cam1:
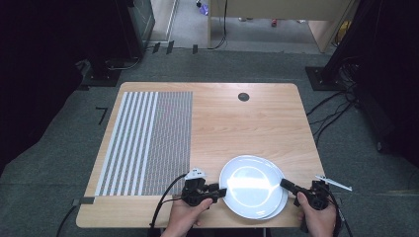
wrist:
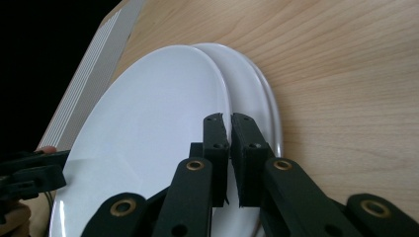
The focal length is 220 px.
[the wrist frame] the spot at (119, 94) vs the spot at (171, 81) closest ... spot at (171, 81)
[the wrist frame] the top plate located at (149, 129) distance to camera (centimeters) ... 19.0
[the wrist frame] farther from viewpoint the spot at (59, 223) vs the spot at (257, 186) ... spot at (59, 223)
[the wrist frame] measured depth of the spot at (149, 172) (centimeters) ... 16.9
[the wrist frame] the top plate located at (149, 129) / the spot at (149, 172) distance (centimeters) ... 3.9
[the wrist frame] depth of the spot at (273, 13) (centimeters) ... 17.3
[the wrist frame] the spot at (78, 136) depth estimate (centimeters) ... 22.6
